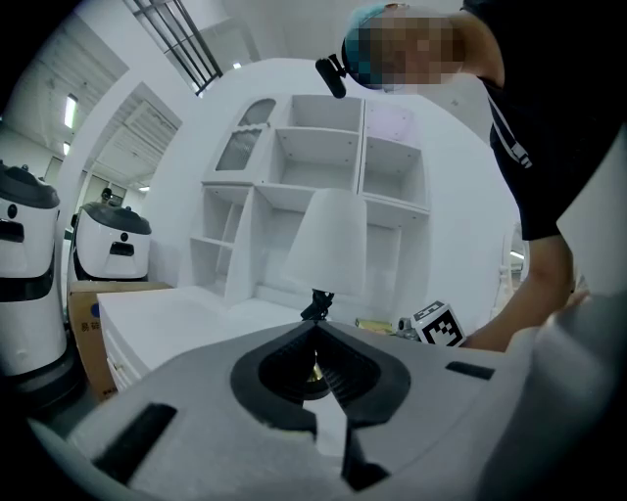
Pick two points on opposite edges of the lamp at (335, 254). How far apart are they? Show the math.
Real size ≈ 12.3 cm
Endpoints: (289, 254), (365, 254)
Apparent size = 365 - 289 = 76 px
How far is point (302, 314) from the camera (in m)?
0.251
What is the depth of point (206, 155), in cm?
89.3
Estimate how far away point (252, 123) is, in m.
0.581
